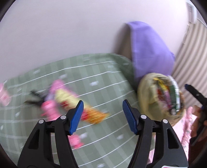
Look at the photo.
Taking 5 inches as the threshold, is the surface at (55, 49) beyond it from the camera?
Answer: Yes.
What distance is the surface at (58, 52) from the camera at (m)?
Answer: Roughly 0.226 meters.
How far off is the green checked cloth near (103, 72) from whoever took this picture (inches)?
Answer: Somewhere near 11.2 inches.
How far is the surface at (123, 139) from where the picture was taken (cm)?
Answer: Estimated at 18.9 centimeters.
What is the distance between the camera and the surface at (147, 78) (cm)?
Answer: 26.1 centimeters, roughly.
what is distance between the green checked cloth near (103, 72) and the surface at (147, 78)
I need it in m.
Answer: Approximately 0.166 meters.
